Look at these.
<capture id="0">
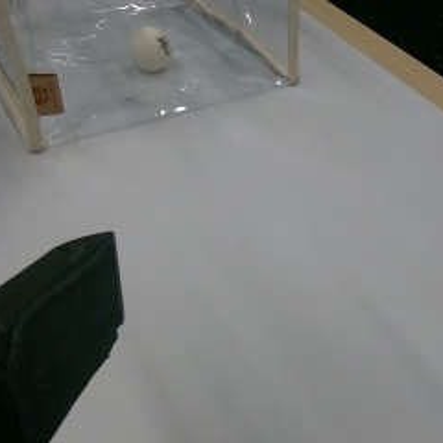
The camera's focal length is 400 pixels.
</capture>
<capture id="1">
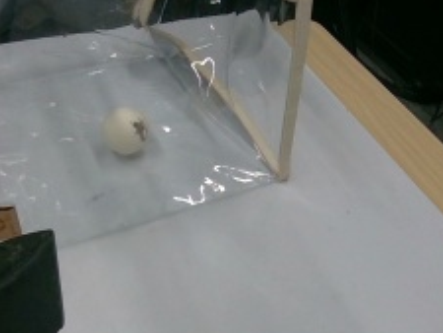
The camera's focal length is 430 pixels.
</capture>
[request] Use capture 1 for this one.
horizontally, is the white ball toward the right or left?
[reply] Left.
